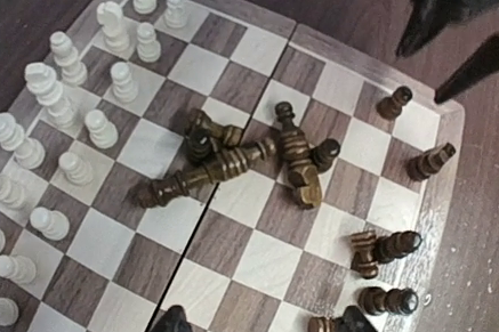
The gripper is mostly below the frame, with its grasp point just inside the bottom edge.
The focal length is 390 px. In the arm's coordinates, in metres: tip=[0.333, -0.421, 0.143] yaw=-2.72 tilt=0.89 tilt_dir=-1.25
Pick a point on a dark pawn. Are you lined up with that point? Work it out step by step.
Dark pawn: pixel (391, 248)
Where the gripper would land if lowered vertically: (239, 314)
Offset right in the image ≈ 0.077 m
Offset up in the image ≈ 0.032 m
Image right, in the arm's axes = (cos(yaw), sin(yaw)) = (cos(-2.72), sin(-2.72)) = (-0.912, -0.409)
Image up, in the arm's axes = (-sin(yaw), cos(yaw)) = (0.409, -0.912)
Move = offset right × image right + offset up × image up = 0.077 × (-0.912, -0.409) + 0.032 × (0.409, -0.912) = (-0.057, -0.061) m
New position = tip + move = (0.333, -0.421) + (-0.057, -0.061) = (0.276, -0.482) m
Length of the move = √((-0.057)² + (-0.061)²) = 0.083 m
Lined up (within 0.02 m)? 0.083 ≥ 0.02, so no
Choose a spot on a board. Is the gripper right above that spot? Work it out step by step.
Board: pixel (254, 265)
Where the gripper would land if lowered vertically: (239, 314)
Offset right in the image ≈ 0.006 m
Offset up in the image ≈ 0.027 m
Image right, in the arm's axes = (cos(yaw), sin(yaw)) = (cos(-2.72), sin(-2.72)) = (-0.912, -0.409)
Image up, in the arm's axes = (-sin(yaw), cos(yaw)) = (0.409, -0.912)
Move = offset right × image right + offset up × image up = 0.006 × (-0.912, -0.409) + 0.027 × (0.409, -0.912) = (0.006, -0.027) m
New position = tip + move = (0.333, -0.421) + (0.006, -0.027) = (0.339, -0.448) m
Length of the move = √(0.006² + (-0.027)²) = 0.028 m
Lined up (within 0.02 m)? 0.028 ≥ 0.02, so no
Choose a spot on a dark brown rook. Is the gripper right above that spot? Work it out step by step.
Dark brown rook: pixel (424, 166)
Where the gripper would land if lowered vertically: (239, 314)
Offset right in the image ≈ 0.107 m
Offset up in the image ≈ 0.082 m
Image right, in the arm's axes = (cos(yaw), sin(yaw)) = (cos(-2.72), sin(-2.72)) = (-0.912, -0.409)
Image up, in the arm's axes = (-sin(yaw), cos(yaw)) = (0.409, -0.912)
Move = offset right × image right + offset up × image up = 0.107 × (-0.912, -0.409) + 0.082 × (0.409, -0.912) = (-0.064, -0.119) m
New position = tip + move = (0.333, -0.421) + (-0.064, -0.119) = (0.269, -0.540) m
Length of the move = √((-0.064)² + (-0.119)²) = 0.135 m
Lined up (within 0.02 m)? 0.135 ≥ 0.02, so no
